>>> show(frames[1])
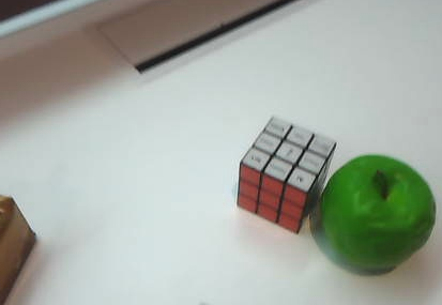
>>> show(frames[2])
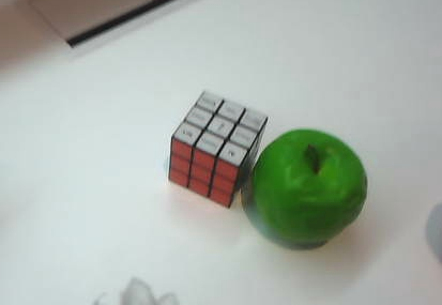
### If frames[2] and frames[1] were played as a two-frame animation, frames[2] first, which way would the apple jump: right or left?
right

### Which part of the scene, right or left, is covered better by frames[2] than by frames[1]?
right

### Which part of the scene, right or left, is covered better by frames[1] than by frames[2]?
left

